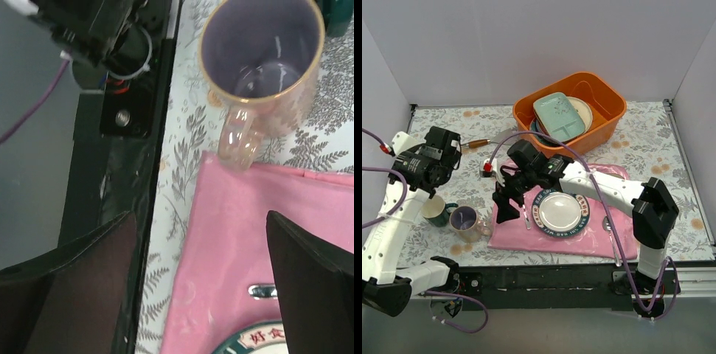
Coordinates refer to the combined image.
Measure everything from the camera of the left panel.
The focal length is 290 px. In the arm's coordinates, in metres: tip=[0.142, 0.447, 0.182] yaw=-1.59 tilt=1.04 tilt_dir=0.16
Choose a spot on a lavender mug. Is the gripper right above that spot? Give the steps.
Lavender mug: pixel (261, 55)
Spot straight below the gripper: (244, 220)
Offset right in the picture: about 0.024 m
Offset up in the picture: about 0.153 m
Picture right, in the arm's axes = (cos(yaw), sin(yaw)) = (cos(-1.59), sin(-1.59)) = (-0.019, -1.000)
Picture up, in the arm's axes = (-sin(yaw), cos(yaw)) = (1.000, -0.019)
Move = offset right * picture right + offset up * picture up = 0.024 * (-0.019, -1.000) + 0.153 * (1.000, -0.019) = (0.153, -0.027) m
Target = tip + move = (0.142, 0.447) + (0.153, -0.027) = (0.295, 0.420) m
Length of the move = sqrt(0.153^2 + (-0.027)^2) = 0.155 m
Lined up (within 0.02 m)? 0.155 >= 0.02, so no
